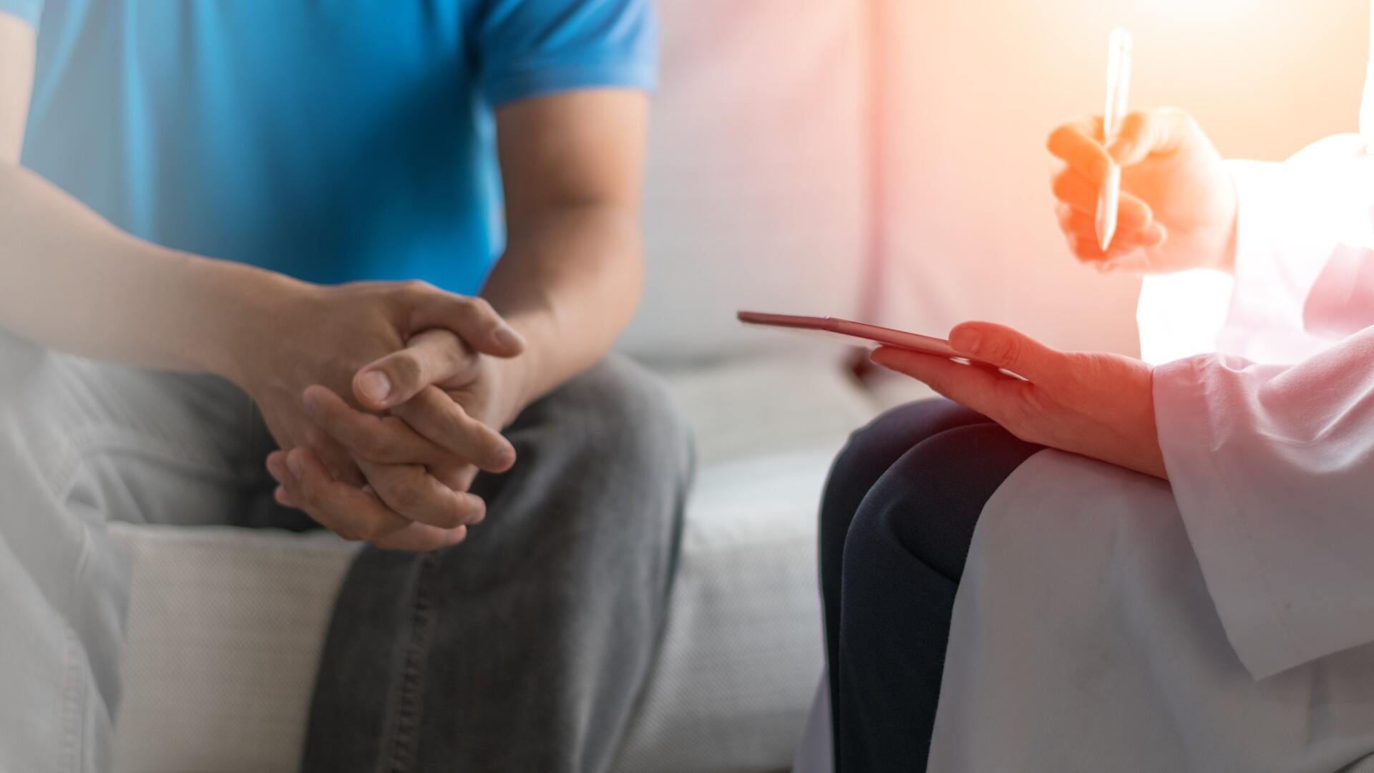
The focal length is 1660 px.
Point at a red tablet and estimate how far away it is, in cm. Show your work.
Pixel: (854, 331)
Endpoints: (738, 314), (969, 358)
Apparent size = sqrt((969 - 738)^2 + (358 - 314)^2) = 235 px
Actual size ≈ 13.8 cm
Depth = focal length * actual size / apparent size = 1660 * 13.8 / 235 = 97.5 cm
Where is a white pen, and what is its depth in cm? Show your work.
Pixel: (1111, 129)
Endpoints: (1105, 250), (1118, 28)
Apparent size = sqrt((1118 - 1105)^2 + (250 - 28)^2) = 222 px
Actual size ≈ 14.7 cm
Depth = focal length * actual size / apparent size = 1660 * 14.7 / 222 = 109.9 cm
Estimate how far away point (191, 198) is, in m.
1.40
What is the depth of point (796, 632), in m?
1.33
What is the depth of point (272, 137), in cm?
140.7
